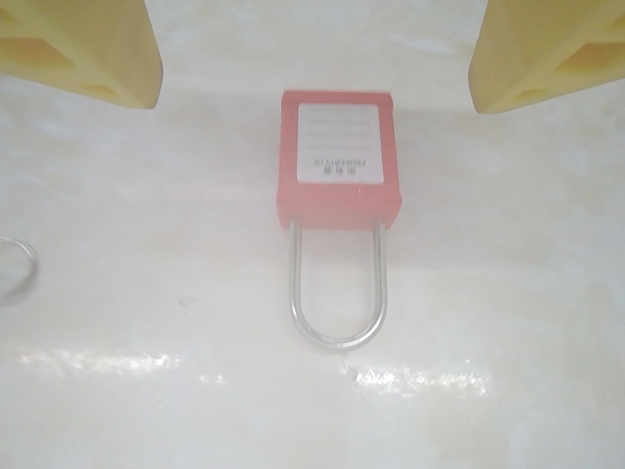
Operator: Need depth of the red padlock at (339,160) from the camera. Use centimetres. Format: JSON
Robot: {"estimate_cm": 12.2}
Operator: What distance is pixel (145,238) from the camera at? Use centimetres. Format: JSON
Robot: {"estimate_cm": 13.2}
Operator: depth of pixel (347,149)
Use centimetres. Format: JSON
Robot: {"estimate_cm": 12.4}
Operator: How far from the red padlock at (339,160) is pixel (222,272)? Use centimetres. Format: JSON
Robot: {"estimate_cm": 5.3}
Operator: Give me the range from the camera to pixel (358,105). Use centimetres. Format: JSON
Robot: {"estimate_cm": 13.1}
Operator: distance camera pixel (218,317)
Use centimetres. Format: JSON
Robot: {"estimate_cm": 12.3}
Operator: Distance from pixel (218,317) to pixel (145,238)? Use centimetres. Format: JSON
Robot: {"estimate_cm": 3.8}
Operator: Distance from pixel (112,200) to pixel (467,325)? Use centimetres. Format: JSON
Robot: {"estimate_cm": 13.0}
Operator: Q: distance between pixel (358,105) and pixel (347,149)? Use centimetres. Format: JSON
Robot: {"estimate_cm": 1.9}
